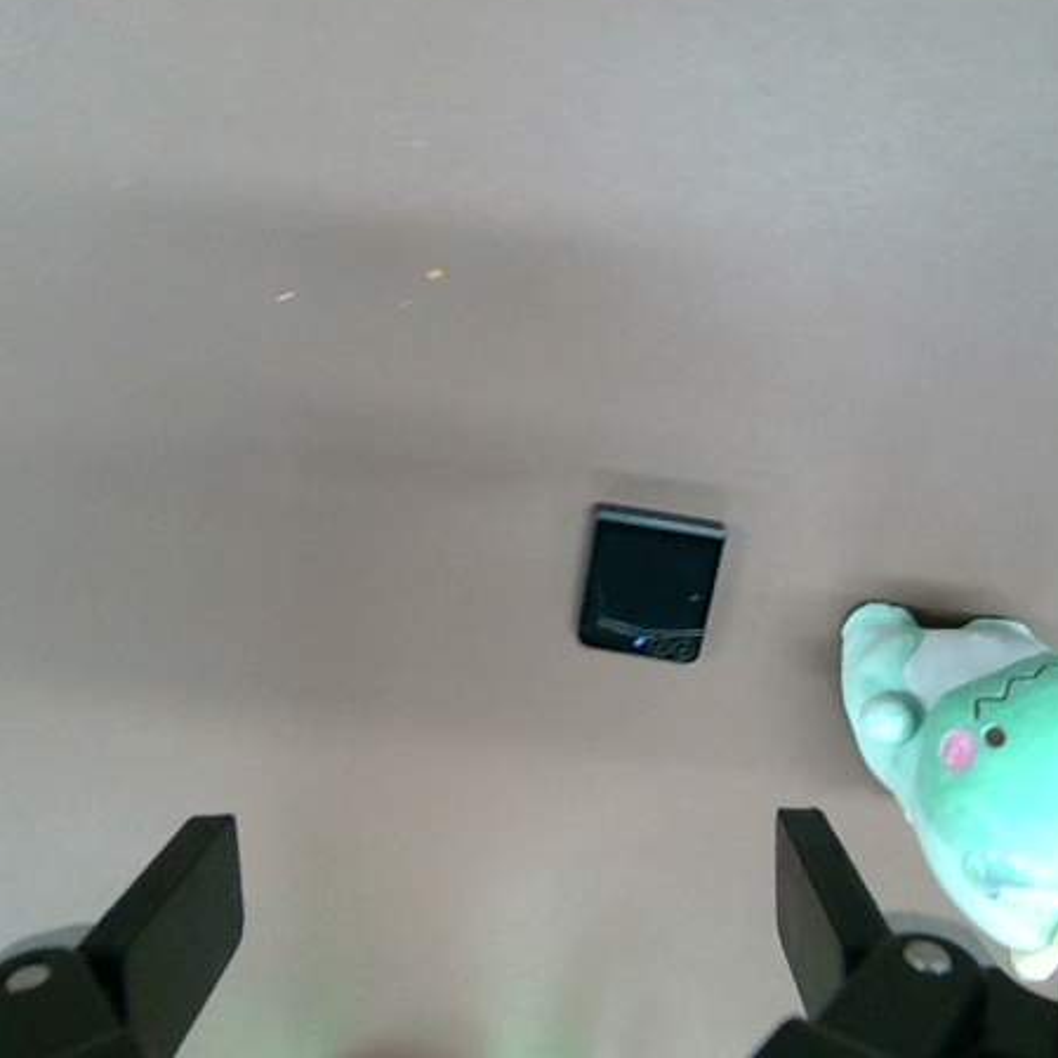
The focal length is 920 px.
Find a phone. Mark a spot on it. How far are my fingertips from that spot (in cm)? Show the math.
Where the fingertips would meet: at (508, 828), depth ≈ 16.4 cm
Phone: at (651, 585), depth ≈ 50.5 cm
Forward = object depth − fingertip depth = 50.5 − 16.4 = 34.1 cm
Right of the fingertips ≈ 5.6 cm
Down from the fingertips ≈ -1.0 cm
Straight-line distance = √(forward² + right² + down²) = √(34.1² + 5.6² + (-1.0)²) = 34.6 cm
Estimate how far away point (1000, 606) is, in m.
0.501
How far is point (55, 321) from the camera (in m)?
0.489
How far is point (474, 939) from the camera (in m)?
0.603
